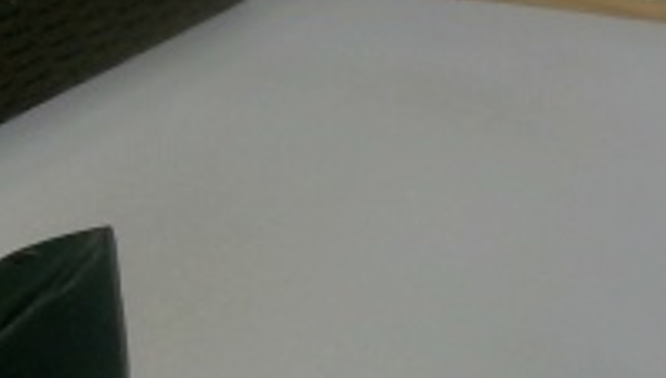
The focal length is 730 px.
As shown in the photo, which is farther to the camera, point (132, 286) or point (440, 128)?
point (440, 128)

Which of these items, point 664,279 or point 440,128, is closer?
point 664,279

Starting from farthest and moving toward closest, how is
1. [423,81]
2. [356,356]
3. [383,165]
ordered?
[423,81] > [383,165] > [356,356]

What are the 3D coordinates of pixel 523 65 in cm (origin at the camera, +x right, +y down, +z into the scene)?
(10.8, -7.0, 40.5)

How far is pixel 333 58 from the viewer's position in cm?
45.1

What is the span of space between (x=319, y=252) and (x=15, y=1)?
254 mm

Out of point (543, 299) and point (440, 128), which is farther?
point (440, 128)

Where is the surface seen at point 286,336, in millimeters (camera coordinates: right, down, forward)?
(-16, 51, 254)

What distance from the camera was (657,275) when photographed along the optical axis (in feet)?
0.809

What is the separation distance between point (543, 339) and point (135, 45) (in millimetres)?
358

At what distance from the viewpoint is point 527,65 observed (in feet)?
1.328

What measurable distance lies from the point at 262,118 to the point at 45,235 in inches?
4.87

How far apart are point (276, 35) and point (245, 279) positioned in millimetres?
253

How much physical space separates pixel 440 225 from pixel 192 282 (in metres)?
0.100

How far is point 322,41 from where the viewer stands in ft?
1.555

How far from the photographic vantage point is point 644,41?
40.9 cm

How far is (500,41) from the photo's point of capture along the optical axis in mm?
437

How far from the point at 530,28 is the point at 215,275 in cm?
26.8

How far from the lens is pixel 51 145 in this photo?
40.5cm

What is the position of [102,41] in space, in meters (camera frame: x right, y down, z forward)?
(-0.143, -0.092, 0.475)

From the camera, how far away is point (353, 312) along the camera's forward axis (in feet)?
0.846

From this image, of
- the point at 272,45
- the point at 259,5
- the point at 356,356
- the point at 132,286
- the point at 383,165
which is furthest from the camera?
the point at 259,5

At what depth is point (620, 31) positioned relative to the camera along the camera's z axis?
426mm
